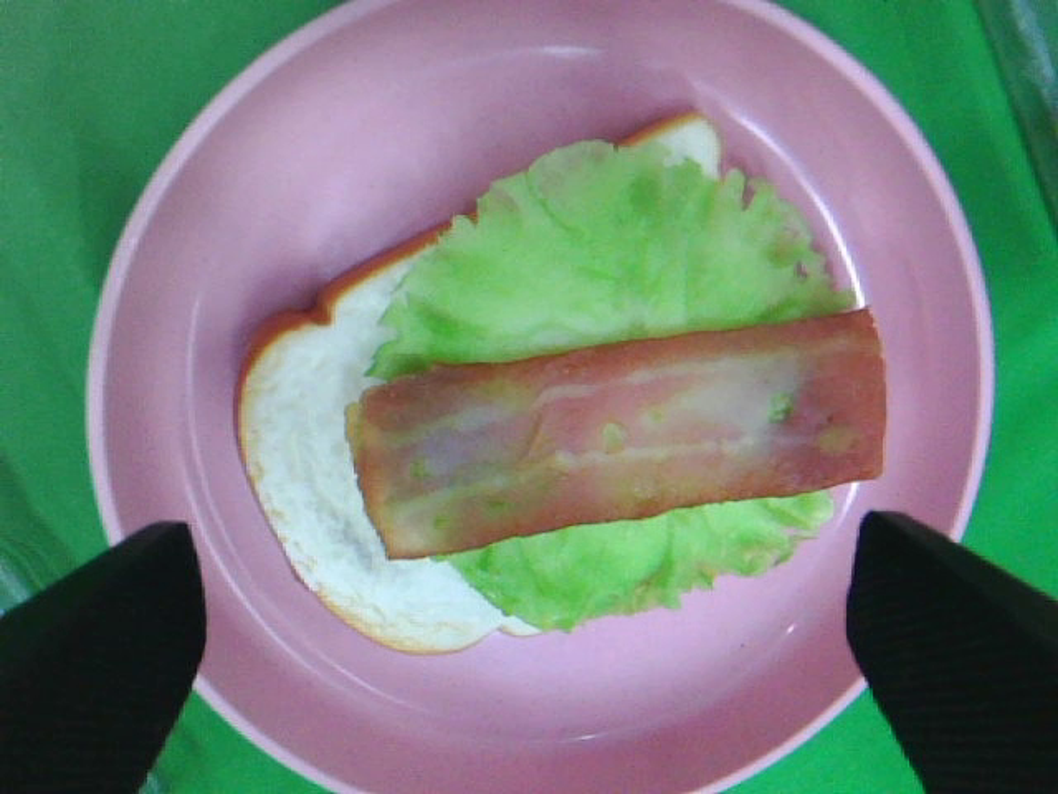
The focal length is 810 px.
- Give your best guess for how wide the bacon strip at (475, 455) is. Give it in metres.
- 0.043 m
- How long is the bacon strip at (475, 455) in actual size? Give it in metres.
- 0.125 m
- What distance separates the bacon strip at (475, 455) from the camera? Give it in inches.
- 7.4 in
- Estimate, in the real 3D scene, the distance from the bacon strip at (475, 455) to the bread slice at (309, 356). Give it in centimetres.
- 4.4 cm
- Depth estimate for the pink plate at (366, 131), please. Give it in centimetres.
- 18.7 cm
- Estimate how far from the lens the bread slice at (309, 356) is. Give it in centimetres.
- 18.6 cm
